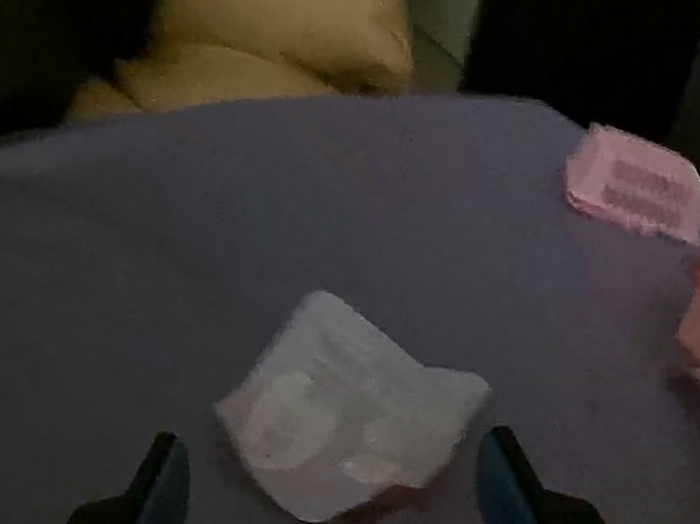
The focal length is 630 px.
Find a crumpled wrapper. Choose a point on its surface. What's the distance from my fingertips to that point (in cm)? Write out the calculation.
Where the fingertips would meet: at (327, 460), depth ≈ 13.1 cm
Crumpled wrapper: at (351, 415), depth ≈ 19.6 cm
Forward = object depth − fingertip depth = 19.6 − 13.1 = 6.5 cm
Right of the fingertips ≈ 0.7 cm
Down from the fingertips ≈ 0.3 cm
Total distance = √(forward² + right² + down²) = √(6.5² + 0.7² + 0.3²) = 6.5 cm
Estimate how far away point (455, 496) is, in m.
0.18
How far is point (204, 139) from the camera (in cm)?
34.4
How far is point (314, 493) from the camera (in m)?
0.17
